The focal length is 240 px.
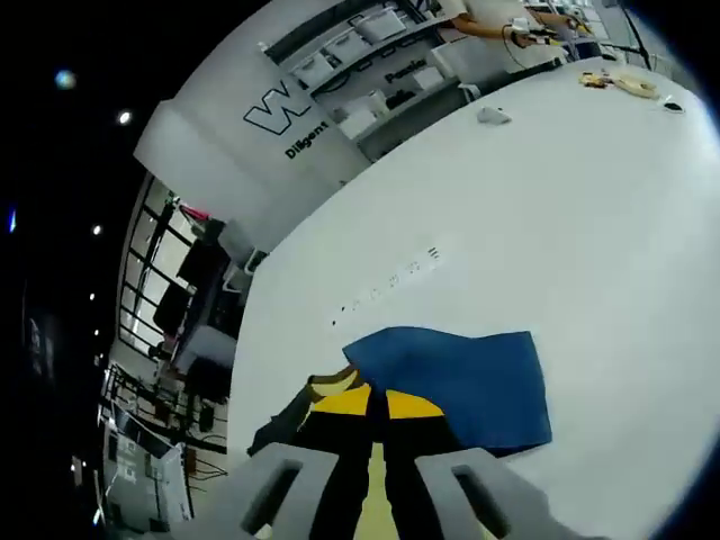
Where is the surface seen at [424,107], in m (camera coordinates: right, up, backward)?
(0.492, 1.701, -1.808)

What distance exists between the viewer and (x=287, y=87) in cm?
159.7

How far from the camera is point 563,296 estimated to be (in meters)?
0.22

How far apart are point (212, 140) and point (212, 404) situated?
10.582 ft

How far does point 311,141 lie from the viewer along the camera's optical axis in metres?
2.04

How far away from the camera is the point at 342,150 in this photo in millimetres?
2159

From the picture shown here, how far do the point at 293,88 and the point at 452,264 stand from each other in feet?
7.93

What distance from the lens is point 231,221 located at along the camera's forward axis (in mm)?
1795

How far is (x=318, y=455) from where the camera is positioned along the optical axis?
0.179 ft

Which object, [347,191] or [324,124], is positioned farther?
[324,124]

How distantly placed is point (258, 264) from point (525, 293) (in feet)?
6.57

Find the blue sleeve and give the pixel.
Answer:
(461, 377)

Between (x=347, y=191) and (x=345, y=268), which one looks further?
(x=347, y=191)

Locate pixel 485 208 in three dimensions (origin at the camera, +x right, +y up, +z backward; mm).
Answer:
(194, 129, -368)

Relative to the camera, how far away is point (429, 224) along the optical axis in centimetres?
43.8

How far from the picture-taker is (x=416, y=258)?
411mm

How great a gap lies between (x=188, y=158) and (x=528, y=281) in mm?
2769

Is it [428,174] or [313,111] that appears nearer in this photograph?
[428,174]
